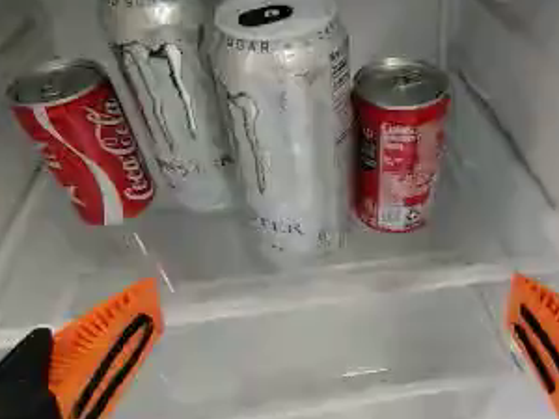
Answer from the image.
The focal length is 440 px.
Question: What is the depth value of the tilted red can at (81, 144)? Measure in mm. Format: JSON
Answer: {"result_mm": 272}

Question: Which is farther away in this picture, the taller-looking silver can at (282, 125) or the upright red can at (399, 151)? Format: JSON
Answer: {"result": "upright red can"}

Question: real length of the tilted red can at (81, 144)? Measure in mm. Format: JSON
Answer: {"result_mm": 112}

